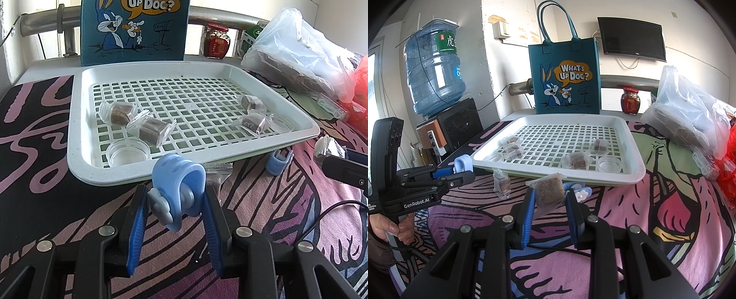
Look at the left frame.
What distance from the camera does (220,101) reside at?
1.051ft

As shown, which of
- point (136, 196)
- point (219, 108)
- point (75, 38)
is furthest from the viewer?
point (75, 38)

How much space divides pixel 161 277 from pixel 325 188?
214 millimetres

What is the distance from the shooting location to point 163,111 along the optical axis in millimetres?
275

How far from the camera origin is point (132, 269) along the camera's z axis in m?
0.070

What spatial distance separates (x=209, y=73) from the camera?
395 mm

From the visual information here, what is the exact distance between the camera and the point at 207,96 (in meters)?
0.329

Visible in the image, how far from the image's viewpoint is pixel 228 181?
0.687 feet

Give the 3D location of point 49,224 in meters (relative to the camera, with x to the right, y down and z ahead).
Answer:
(-0.108, 0.063, 0.139)

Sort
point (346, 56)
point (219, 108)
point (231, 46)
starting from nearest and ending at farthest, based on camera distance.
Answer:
1. point (219, 108)
2. point (346, 56)
3. point (231, 46)

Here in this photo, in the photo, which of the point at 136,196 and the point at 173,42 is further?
the point at 173,42

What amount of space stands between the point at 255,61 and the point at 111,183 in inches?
19.01

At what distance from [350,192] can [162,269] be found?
0.817 feet

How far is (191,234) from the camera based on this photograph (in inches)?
6.27

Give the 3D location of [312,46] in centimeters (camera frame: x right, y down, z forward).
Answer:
(31.5, -24.1, 39.5)

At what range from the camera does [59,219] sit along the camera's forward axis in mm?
145

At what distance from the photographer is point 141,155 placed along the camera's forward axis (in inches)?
7.82

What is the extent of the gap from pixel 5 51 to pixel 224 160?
0.474 meters

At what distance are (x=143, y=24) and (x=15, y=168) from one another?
410 mm

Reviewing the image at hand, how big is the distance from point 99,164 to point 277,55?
489mm

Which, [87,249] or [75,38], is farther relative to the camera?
[75,38]

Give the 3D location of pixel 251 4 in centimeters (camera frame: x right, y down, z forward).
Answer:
(63.5, -130.8, 151.6)
